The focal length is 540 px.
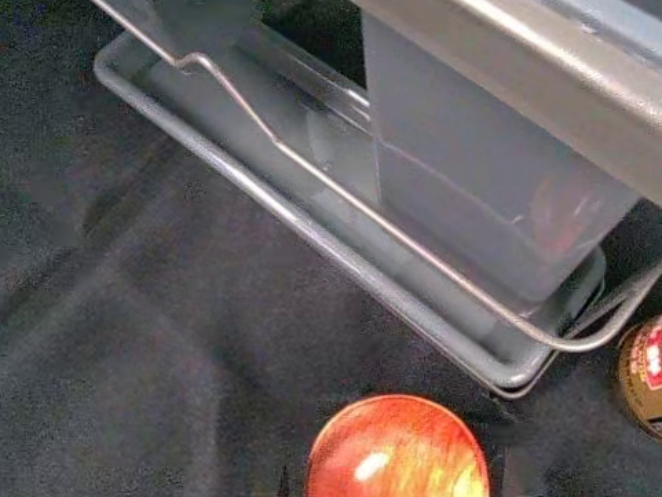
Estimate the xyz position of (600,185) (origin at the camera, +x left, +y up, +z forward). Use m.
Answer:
(-0.043, 0.010, 0.083)

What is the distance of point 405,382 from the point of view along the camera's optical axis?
0.21 m

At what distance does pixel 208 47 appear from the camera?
0.690 ft

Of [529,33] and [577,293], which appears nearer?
[529,33]

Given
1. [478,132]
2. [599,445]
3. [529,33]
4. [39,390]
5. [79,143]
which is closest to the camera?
[529,33]

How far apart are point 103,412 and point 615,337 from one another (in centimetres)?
20.2

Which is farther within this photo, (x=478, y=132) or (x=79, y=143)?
(x=79, y=143)

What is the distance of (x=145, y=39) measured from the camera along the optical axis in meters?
0.17

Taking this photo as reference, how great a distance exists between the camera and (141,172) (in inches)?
10.05

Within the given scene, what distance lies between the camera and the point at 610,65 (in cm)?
6.1

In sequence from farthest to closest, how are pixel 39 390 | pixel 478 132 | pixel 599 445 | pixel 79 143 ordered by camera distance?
pixel 79 143 > pixel 39 390 > pixel 599 445 > pixel 478 132

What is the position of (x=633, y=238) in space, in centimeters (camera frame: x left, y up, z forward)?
(-12.8, 0.4, 22.1)

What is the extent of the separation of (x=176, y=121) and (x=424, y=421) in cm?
16.2

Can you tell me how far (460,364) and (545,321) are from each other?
0.04 meters

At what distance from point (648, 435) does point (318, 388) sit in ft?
0.40

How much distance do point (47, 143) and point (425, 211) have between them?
0.672 ft

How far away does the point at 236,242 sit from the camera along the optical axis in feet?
0.77

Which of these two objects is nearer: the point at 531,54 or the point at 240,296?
the point at 531,54

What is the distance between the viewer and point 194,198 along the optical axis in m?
0.25

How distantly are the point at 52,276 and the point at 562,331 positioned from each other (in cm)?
21.0

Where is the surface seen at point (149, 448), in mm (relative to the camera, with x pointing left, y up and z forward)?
(69, -76, 207)

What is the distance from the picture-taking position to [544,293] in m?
0.14

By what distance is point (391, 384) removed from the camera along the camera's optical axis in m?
0.21
